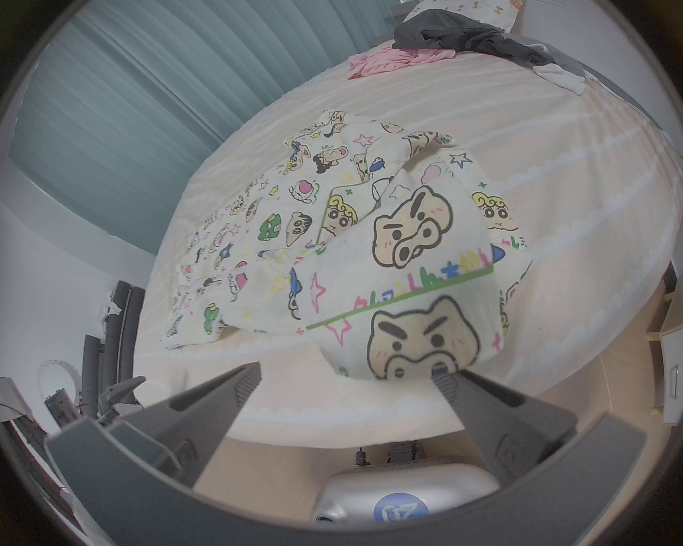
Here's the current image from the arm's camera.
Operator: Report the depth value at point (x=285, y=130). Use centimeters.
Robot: 43.8
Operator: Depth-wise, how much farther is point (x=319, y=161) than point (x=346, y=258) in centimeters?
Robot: 14.3
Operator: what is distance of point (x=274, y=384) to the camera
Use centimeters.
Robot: 17.0
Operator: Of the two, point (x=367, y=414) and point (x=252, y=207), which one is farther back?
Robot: point (x=252, y=207)
